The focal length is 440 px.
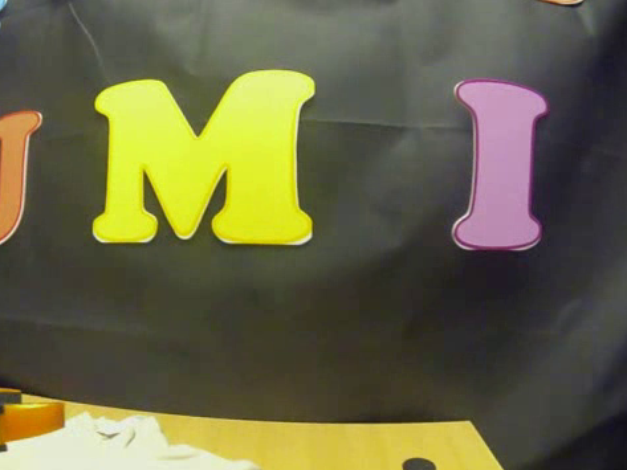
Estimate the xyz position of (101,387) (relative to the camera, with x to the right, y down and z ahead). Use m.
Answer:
(-0.393, 0.308, 0.661)

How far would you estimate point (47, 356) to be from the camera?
655 mm

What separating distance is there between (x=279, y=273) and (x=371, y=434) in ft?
1.14

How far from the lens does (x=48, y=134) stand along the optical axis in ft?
2.07

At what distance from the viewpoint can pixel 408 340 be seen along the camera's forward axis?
0.65 metres

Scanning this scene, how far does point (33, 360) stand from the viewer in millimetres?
655

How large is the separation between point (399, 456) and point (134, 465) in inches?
16.06

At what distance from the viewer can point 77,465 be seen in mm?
443

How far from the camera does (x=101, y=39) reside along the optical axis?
2.050 ft

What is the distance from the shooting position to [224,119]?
62.8cm

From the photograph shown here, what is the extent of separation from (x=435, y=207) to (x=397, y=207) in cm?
6.0

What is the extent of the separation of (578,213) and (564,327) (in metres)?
0.23

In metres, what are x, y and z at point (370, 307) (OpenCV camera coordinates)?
(0.090, 0.127, 0.646)

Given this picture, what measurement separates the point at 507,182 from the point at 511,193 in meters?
0.02

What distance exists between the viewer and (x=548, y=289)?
636 mm

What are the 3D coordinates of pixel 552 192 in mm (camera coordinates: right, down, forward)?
(393, -97, 621)

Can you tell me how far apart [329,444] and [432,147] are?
0.56 metres

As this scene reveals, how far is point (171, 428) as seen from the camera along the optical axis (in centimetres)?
61.6
